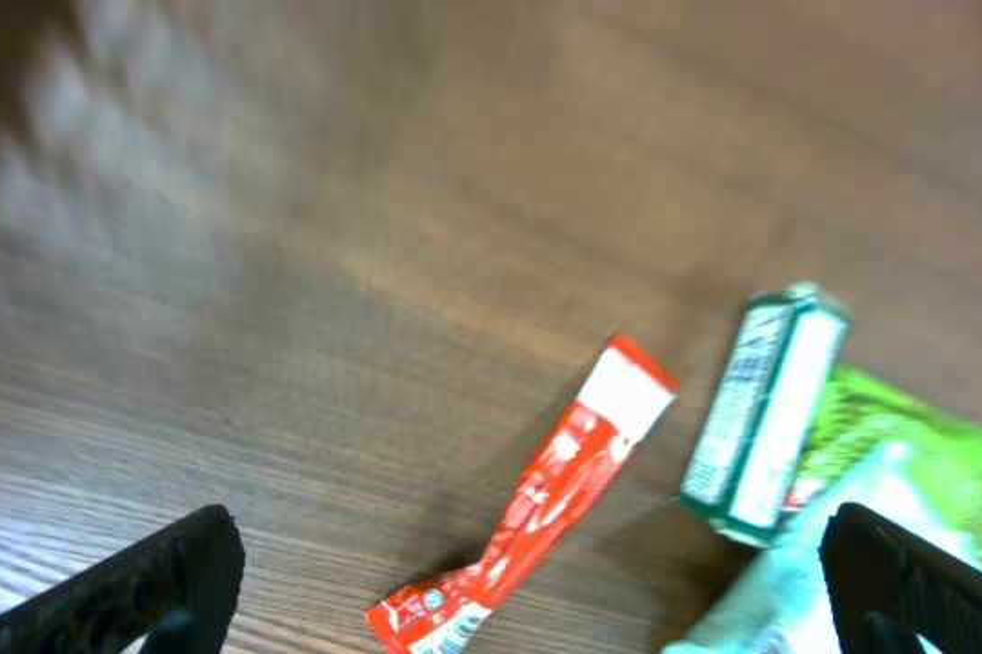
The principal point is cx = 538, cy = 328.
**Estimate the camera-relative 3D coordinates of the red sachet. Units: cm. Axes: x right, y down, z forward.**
(-4.1, 10.7, 21.5)

